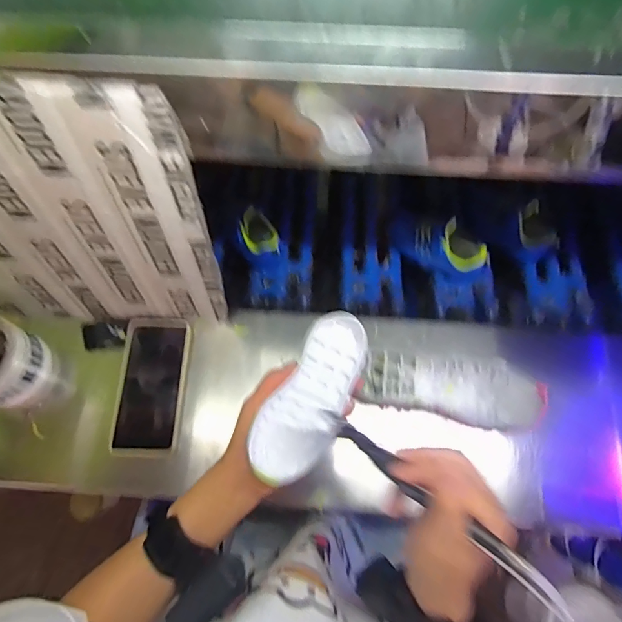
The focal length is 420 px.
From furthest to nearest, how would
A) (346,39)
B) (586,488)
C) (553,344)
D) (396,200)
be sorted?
(396,200), (553,344), (586,488), (346,39)

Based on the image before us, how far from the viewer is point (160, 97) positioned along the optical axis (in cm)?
30.5

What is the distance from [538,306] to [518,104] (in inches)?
12.01

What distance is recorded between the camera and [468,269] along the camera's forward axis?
1.969 feet

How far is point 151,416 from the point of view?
516 mm

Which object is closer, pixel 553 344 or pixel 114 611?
pixel 114 611

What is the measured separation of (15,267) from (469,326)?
59.1 cm

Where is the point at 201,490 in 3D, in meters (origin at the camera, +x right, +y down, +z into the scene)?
(-0.099, 0.162, 0.378)

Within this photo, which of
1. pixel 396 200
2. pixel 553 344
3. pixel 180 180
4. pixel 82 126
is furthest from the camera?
pixel 396 200

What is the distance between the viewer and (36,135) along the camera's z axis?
1.101ft

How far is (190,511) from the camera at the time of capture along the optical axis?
0.374 metres

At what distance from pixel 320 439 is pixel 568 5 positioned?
401 millimetres

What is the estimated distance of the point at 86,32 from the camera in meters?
0.303

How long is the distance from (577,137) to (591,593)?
62.7cm

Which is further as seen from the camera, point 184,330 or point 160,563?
point 184,330

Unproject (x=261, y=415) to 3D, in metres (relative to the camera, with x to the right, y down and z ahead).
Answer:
(-0.044, 0.093, 0.371)

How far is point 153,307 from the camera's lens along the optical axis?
546mm

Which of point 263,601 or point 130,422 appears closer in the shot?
point 263,601

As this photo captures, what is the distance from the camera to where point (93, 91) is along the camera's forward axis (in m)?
0.302

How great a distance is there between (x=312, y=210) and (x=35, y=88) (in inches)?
17.11

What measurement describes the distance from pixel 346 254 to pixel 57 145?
422mm

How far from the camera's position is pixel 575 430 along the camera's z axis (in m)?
0.532

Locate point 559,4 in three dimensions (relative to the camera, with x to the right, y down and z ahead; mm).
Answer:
(191, -235, 322)
